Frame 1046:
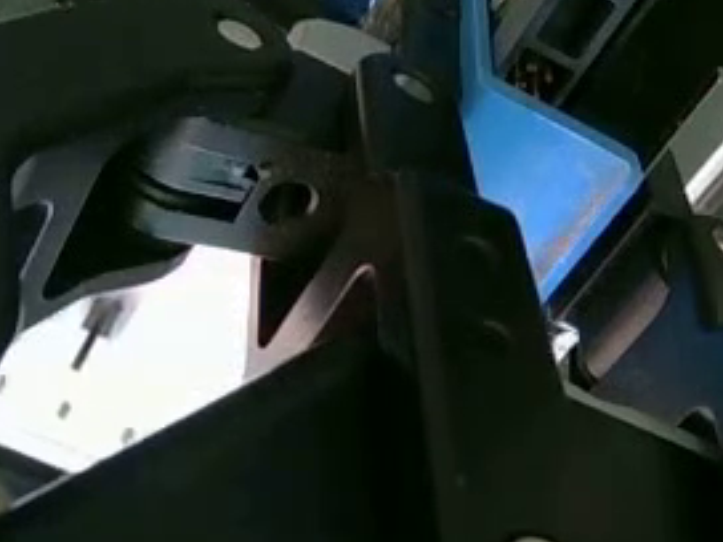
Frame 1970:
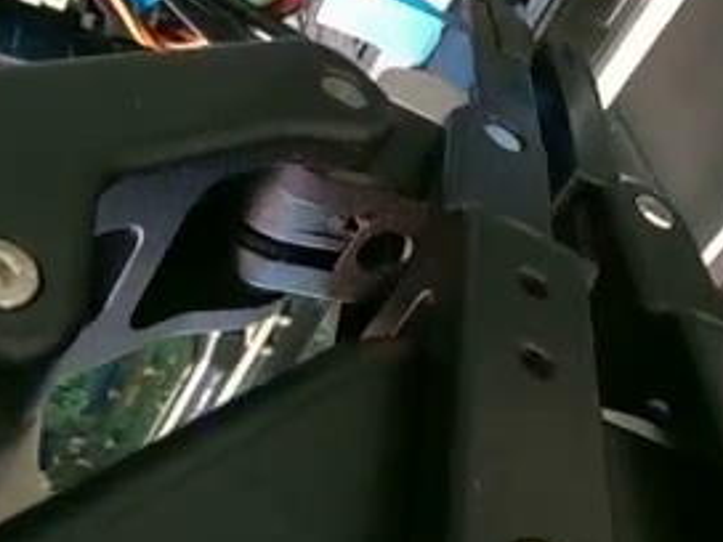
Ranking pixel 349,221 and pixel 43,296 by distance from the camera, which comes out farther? pixel 349,221
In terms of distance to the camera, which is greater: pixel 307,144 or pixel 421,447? pixel 307,144
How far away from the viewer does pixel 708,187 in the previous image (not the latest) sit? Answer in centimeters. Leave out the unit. 31.2
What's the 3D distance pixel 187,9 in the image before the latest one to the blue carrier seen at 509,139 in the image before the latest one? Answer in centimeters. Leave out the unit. 4.5
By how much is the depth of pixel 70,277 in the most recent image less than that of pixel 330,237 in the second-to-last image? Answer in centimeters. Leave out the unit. 3.5
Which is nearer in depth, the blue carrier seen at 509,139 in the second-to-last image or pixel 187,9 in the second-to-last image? pixel 187,9 in the second-to-last image
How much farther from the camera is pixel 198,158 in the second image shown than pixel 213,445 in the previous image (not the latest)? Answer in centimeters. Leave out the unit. 2.1
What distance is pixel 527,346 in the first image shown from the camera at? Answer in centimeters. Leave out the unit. 8.4
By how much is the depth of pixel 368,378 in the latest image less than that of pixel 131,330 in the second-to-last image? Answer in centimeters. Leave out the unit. 51.3
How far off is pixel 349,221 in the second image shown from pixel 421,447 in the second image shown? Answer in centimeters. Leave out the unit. 4.1
